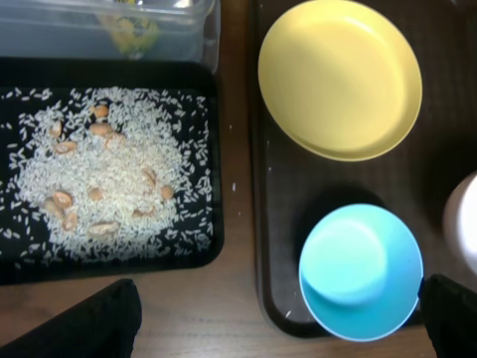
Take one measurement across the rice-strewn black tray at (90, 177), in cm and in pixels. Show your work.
True size ≈ 19.0 cm
Opposite edges: (90, 61), (90, 275)
Size in pixels = 275 - 61 = 214 px
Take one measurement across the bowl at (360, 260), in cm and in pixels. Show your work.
True size ≈ 11.5 cm
Opposite edges: (299, 272), (422, 272)
Size in pixels = 422 - 299 = 123 px
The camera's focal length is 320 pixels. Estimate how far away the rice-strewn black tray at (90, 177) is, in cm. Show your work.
Depth = focal length · true size / size in pixels = 320 · 19.0 / 214 = 28.4 cm
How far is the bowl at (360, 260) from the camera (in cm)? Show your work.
Depth = focal length · true size / size in pixels = 320 · 11.5 / 123 = 29.9 cm
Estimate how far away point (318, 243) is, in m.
0.321
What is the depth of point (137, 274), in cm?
29.5
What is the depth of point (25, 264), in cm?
27.7
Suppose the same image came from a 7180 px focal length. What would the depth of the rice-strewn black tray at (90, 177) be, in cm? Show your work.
Depth = focal length · true size / size in pixels = 7180 · 19.0 / 214 = 637.5 cm
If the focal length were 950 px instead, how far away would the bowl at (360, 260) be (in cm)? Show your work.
Depth = focal length · true size / size in pixels = 950 · 11.5 / 123 = 88.8 cm
